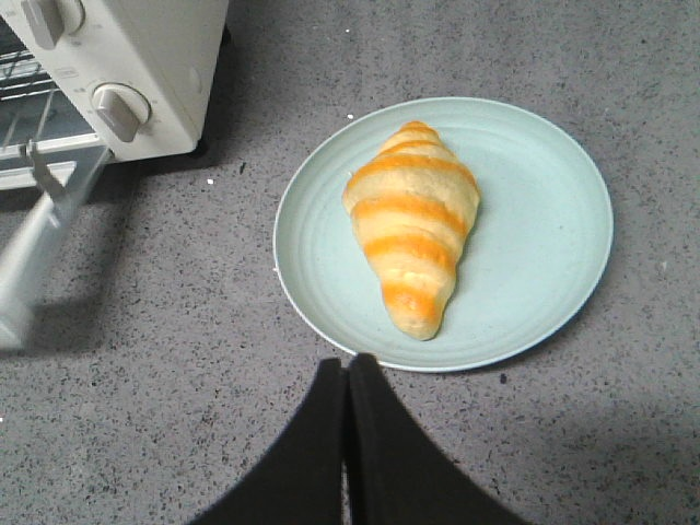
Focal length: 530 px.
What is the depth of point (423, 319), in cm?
29.2
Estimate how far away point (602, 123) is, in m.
0.37
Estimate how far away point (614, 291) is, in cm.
30.3
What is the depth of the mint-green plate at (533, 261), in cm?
30.7
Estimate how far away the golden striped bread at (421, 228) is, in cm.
31.7
